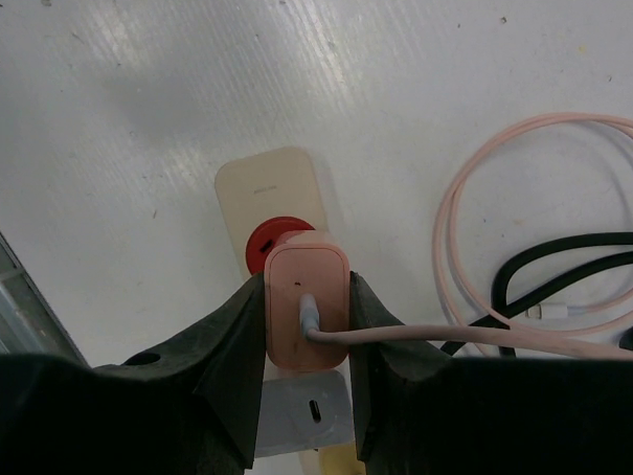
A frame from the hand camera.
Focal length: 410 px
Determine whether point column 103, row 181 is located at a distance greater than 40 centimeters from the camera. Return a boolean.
False

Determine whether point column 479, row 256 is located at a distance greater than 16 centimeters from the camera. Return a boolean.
True

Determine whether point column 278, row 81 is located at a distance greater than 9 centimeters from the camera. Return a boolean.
True

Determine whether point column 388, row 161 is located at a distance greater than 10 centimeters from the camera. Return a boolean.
True

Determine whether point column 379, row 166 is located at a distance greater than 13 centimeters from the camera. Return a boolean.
True

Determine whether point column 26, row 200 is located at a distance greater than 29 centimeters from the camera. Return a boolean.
False

